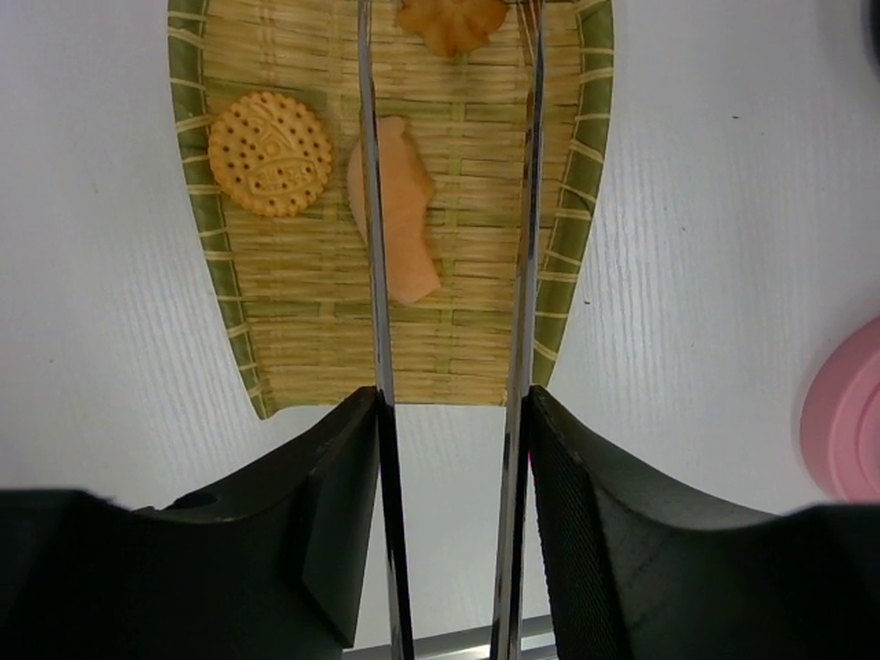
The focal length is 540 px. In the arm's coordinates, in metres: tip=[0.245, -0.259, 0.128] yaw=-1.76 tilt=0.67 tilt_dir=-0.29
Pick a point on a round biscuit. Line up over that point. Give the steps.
Round biscuit: at (270, 151)
Where the gripper would land: (436, 331)
Offset right in the picture ≈ -0.065 m
Offset up in the picture ≈ 0.076 m
Picture right, in the arm's axes = (cos(yaw), sin(yaw)) = (cos(-1.76), sin(-1.76)) = (-0.188, -0.982)
Picture up, in the arm's axes = (-sin(yaw), cos(yaw)) = (0.982, -0.188)
Move = offset right × picture right + offset up × picture up = -0.065 × (-0.188, -0.982) + 0.076 × (0.982, -0.188) = (0.087, 0.050) m
New position = tip + move = (0.245, -0.259) + (0.087, 0.050) = (0.332, -0.209) m
Length of the move = √(0.087² + 0.050²) = 0.100 m
Lined up before the move (within 0.02 m)? 0.100 ≥ 0.02, so no
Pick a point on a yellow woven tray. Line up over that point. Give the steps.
Yellow woven tray: at (292, 275)
Where the gripper would land: (436, 331)
Offset right in the picture ≈ -0.062 m
Offset up in the picture ≈ 0.026 m
Picture right, in the arm's axes = (cos(yaw), sin(yaw)) = (cos(-1.76), sin(-1.76)) = (-0.188, -0.982)
Picture up, in the arm's axes = (-sin(yaw), cos(yaw)) = (0.982, -0.188)
Move = offset right × picture right + offset up × picture up = -0.062 × (-0.188, -0.982) + 0.026 × (0.982, -0.188) = (0.037, 0.056) m
New position = tip + move = (0.245, -0.259) + (0.037, 0.056) = (0.282, -0.203) m
Length of the move = √(0.037² + 0.056²) = 0.067 m
Lined up before the move (within 0.02 m)? 0.067 ≥ 0.02, so no
